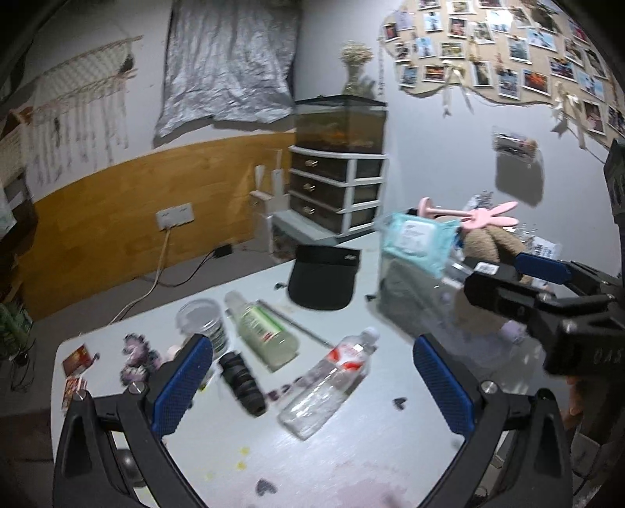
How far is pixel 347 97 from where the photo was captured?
1.924 ft

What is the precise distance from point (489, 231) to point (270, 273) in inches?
21.21

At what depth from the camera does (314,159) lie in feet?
2.566

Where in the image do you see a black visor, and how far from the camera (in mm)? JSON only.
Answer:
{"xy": [324, 278], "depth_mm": 557}

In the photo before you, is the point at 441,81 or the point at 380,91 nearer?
the point at 441,81

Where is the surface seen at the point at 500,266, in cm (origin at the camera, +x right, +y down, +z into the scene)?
(29.7, -0.2, 29.1)

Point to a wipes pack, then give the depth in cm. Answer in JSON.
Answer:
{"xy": [416, 240], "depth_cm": 39.3}

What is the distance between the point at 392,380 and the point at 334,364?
0.126 m

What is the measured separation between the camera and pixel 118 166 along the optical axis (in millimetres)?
685

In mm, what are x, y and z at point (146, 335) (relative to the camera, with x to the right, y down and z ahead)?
(-369, 153, 430)

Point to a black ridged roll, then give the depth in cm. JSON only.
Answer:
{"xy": [242, 381], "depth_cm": 33.3}

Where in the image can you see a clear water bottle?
(332, 381)

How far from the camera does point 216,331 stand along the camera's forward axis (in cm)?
38.7

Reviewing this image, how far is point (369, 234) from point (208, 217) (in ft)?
2.406

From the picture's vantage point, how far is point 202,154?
2.942 ft

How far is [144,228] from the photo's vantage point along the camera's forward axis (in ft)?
2.868

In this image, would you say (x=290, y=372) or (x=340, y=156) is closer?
(x=290, y=372)

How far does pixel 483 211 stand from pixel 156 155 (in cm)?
113.4

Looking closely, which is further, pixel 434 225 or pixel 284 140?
pixel 284 140

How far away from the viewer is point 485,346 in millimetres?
310

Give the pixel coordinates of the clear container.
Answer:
[422,297]

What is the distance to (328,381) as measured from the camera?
323mm

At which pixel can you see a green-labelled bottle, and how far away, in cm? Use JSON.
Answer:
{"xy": [266, 328], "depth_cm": 40.2}
